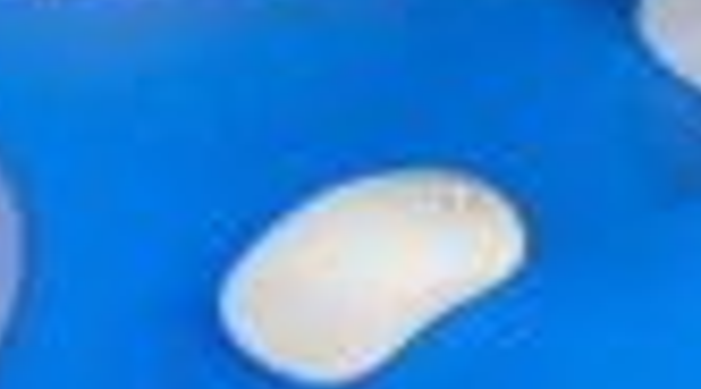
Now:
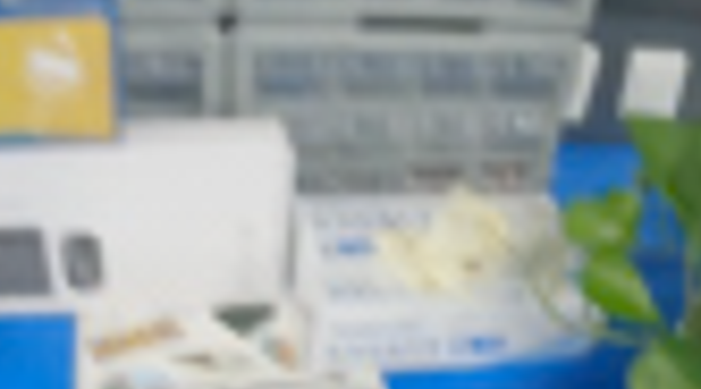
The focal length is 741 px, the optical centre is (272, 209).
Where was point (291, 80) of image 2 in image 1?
out of view
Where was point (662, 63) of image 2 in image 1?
out of view
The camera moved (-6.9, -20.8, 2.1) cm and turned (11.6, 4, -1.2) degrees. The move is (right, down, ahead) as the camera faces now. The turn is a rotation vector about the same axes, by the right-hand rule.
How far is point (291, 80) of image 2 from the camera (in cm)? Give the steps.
In image 1: out of view, so can't triangulate
Depth by eye ≈ 53.3 cm
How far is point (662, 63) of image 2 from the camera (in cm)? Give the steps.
In image 1: out of view, so can't triangulate
Depth by eye ≈ 74.6 cm
